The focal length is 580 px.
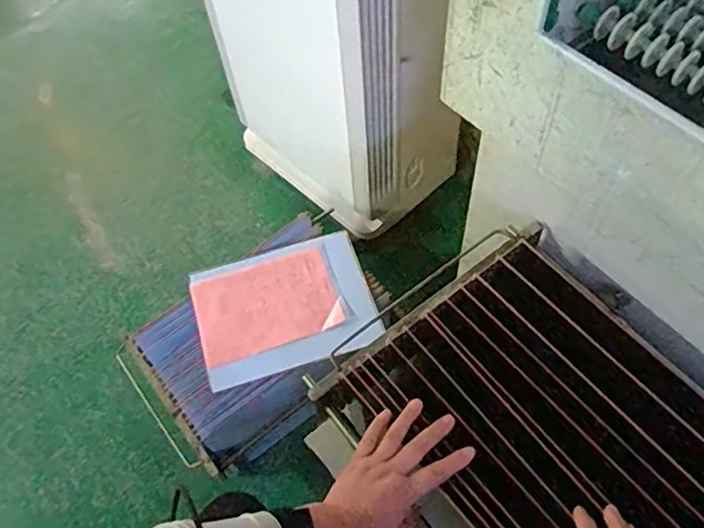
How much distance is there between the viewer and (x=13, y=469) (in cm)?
151.9

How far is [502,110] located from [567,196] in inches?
6.09

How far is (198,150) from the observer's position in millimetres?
2251

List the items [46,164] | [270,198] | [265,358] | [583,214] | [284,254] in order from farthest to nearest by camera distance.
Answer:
[46,164] → [270,198] → [284,254] → [265,358] → [583,214]

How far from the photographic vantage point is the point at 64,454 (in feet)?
5.040

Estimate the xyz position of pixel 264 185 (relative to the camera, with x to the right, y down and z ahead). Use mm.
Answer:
(-310, -278, 2070)

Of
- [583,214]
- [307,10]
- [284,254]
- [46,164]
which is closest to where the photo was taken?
[583,214]

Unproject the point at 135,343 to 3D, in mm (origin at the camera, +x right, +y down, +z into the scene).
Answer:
(-494, 181, 1343)

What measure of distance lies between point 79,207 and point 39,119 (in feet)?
2.037

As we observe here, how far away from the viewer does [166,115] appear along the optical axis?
2.384 meters

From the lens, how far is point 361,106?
1.409 metres

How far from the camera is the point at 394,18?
124.0 cm

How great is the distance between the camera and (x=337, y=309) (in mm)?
1340

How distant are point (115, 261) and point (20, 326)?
13.34 inches

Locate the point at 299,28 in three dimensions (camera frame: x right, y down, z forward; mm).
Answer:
(-158, -715, 1774)

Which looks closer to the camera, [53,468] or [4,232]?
[53,468]

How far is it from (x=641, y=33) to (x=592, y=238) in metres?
0.283

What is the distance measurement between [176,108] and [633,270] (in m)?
2.061

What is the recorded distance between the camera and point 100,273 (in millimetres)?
1909

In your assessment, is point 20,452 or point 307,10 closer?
point 20,452

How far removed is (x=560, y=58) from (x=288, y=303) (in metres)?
0.852

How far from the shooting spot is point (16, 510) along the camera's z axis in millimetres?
1441

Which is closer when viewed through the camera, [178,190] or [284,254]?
[284,254]
